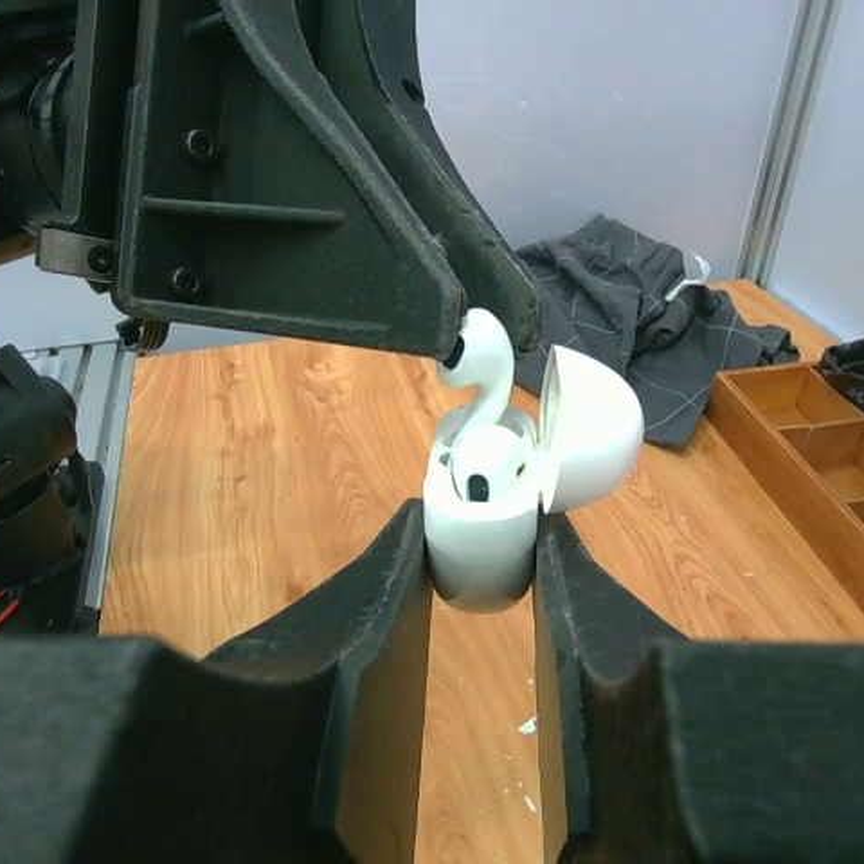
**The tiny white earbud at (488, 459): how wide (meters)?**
The tiny white earbud at (488, 459): about 0.013 m.

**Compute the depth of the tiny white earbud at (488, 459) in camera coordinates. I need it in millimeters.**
Approximately 123 mm.

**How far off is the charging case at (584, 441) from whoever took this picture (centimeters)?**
11.6 cm.

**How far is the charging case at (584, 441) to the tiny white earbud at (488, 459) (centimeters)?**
About 1.8 cm.

